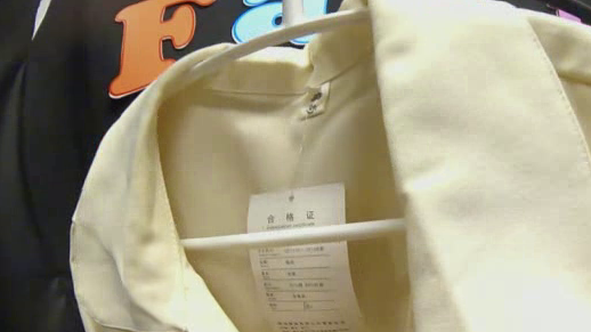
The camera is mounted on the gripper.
Q: Depth of the cream shirt at <506, 262> from the viewer?
A: 16.1 cm B: 7.6 cm
A: B
Q: Camera-wise, the paper tag at <300, 262> or the spot at pixel <525, 273>, which is closer?
A: the paper tag at <300, 262> B: the spot at pixel <525, 273>
A: B
Q: Which is farther from the spot the photo was taken from, the spot at pixel <239, 38> or the spot at pixel <470, 252>?
A: the spot at pixel <470, 252> B: the spot at pixel <239, 38>
A: B
Q: Need to know the nearer one: the spot at pixel <152, 102> or the spot at pixel <474, 300>.
A: the spot at pixel <474, 300> B: the spot at pixel <152, 102>
A: A
Q: Please report the distance between the lens and the spot at pixel <345, 9>.
A: 7.7 cm B: 13.5 cm C: 4.4 cm
A: B
Q: The spot at pixel <371, 88> — depth?
A: 25.8 cm B: 46.0 cm C: 14.4 cm
A: C
